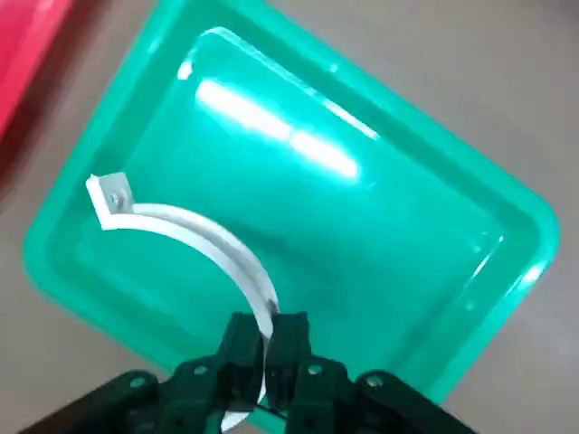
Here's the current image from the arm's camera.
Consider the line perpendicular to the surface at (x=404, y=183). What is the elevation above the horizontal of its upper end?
about 90 degrees
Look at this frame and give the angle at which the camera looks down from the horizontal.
about 83 degrees
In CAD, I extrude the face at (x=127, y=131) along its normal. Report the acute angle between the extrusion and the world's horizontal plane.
about 28 degrees
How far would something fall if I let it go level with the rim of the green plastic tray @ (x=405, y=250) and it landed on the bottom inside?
about 24 millimetres
